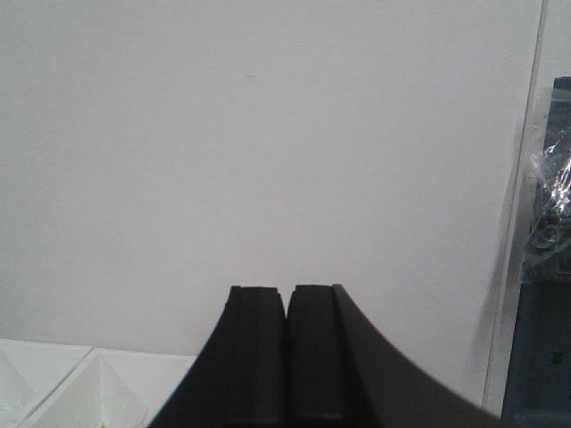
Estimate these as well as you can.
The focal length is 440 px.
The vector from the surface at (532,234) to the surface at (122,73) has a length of 616 millimetres.
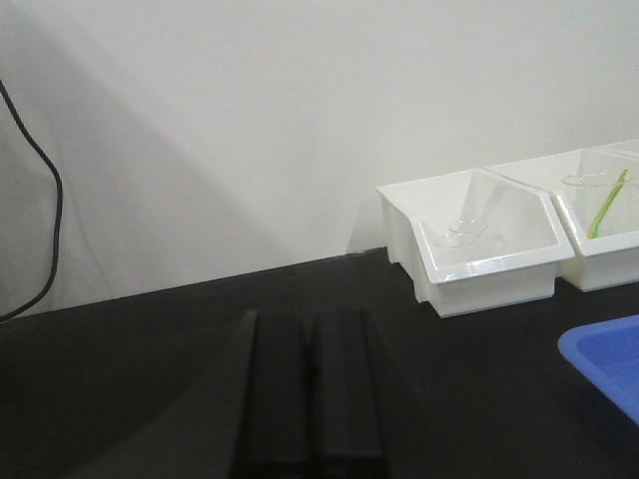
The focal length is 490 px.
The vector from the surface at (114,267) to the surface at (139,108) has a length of 249 millimetres.
